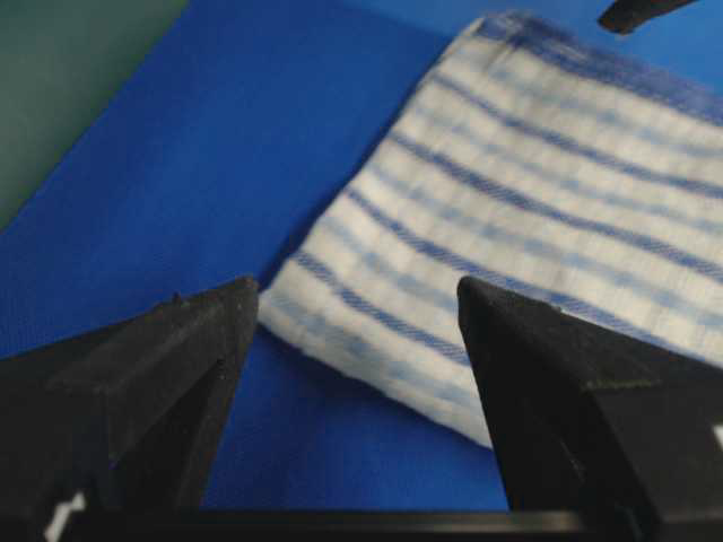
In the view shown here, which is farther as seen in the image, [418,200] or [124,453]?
[418,200]

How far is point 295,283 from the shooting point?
0.212 metres

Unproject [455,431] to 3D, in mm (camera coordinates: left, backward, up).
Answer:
(-29, -194, -45)

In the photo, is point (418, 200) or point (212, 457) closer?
point (212, 457)

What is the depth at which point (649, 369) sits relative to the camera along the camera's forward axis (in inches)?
3.93

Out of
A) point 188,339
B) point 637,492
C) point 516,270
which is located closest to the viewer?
point 637,492

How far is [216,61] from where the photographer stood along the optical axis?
25.8 cm

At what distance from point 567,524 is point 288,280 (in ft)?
0.434

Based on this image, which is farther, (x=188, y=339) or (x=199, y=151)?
(x=199, y=151)

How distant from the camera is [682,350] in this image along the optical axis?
0.196 m

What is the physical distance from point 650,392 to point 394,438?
0.109m

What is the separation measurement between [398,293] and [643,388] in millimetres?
121

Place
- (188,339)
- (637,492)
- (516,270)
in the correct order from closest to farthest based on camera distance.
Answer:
(637,492) → (188,339) → (516,270)

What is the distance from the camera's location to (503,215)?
222 millimetres

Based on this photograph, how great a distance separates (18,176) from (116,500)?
0.602 feet

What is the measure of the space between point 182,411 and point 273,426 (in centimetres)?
6.6

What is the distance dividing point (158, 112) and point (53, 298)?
74mm

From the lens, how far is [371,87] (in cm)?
24.6

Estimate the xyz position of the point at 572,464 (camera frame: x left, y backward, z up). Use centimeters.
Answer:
(-3.9, -12.6, -3.5)

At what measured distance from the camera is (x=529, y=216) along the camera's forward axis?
0.725 feet

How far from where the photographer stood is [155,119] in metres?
0.248

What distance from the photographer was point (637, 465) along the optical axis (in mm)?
88

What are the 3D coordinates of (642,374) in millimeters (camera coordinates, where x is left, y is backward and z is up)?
(-40, -98, -15)
